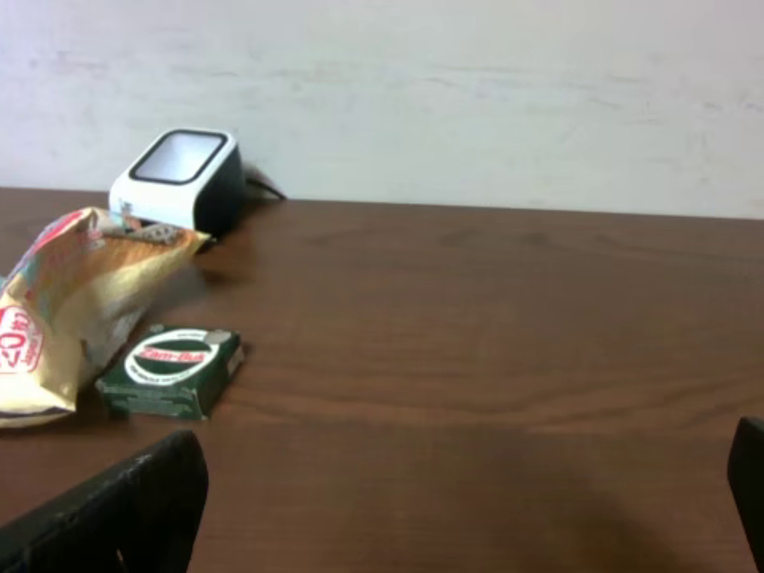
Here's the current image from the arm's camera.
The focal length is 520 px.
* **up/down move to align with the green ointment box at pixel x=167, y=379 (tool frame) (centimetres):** 11.2 down
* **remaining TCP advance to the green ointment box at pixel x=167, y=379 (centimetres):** 18.8
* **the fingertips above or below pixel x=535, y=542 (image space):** above
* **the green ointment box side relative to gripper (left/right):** left
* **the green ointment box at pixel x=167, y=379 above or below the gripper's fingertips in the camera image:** above
